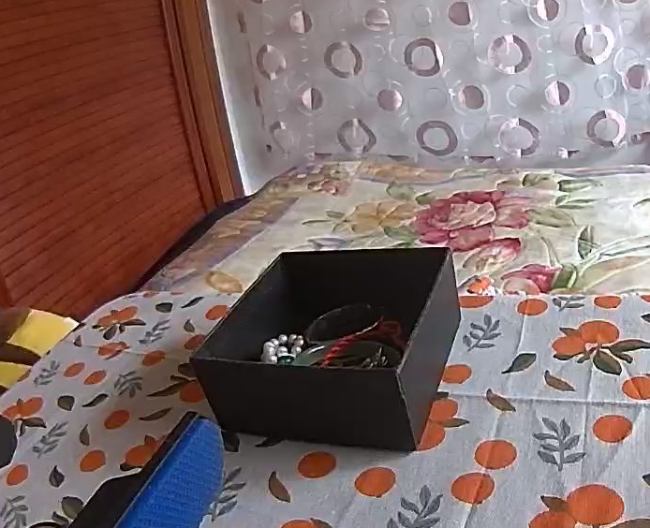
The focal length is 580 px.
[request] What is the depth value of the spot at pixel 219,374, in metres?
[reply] Approx. 0.315 metres
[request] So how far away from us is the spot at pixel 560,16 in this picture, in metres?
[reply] Approx. 1.798 metres
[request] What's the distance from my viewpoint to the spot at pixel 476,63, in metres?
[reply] Approx. 1.996 metres
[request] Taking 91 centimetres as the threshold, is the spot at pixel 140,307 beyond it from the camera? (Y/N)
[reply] N
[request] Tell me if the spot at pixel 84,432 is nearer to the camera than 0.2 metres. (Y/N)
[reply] N
